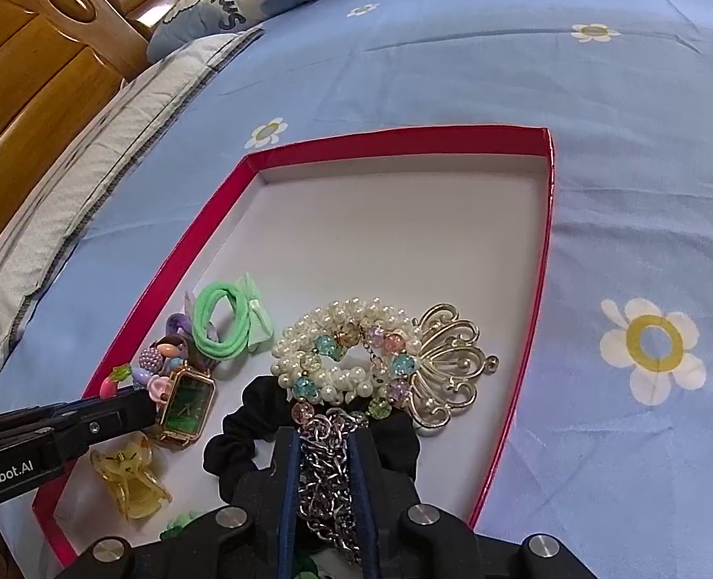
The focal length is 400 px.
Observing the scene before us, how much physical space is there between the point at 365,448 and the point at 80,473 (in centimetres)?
19.6

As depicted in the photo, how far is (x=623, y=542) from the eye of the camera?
88mm

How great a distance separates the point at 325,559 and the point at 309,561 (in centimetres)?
1.1

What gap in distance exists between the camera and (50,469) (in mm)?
101

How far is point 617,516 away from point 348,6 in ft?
2.25

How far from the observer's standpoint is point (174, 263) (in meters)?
0.24

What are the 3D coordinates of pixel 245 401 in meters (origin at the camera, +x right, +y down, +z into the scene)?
(-0.044, 0.045, 0.153)

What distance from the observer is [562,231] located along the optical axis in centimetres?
17.0

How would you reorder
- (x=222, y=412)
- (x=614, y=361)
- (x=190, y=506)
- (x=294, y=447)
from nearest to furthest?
1. (x=294, y=447)
2. (x=614, y=361)
3. (x=190, y=506)
4. (x=222, y=412)

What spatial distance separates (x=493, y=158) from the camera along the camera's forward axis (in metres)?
0.20

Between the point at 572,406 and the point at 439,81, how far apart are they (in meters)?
0.26

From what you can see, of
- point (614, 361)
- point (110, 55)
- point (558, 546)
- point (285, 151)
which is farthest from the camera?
point (110, 55)

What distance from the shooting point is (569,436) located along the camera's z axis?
11.7 cm

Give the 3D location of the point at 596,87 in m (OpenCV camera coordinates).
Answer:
(0.168, -0.144, 0.217)

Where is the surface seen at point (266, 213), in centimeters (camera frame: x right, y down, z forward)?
(-6.1, -5.3, 26.9)

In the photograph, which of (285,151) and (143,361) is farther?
(285,151)

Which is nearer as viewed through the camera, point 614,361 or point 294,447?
point 294,447

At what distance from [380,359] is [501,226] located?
0.09 meters

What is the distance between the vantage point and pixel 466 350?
0.15 meters

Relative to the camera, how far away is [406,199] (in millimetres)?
221

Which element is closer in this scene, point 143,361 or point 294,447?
point 294,447

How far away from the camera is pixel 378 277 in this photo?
0.639ft

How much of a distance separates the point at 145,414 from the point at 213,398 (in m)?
0.04
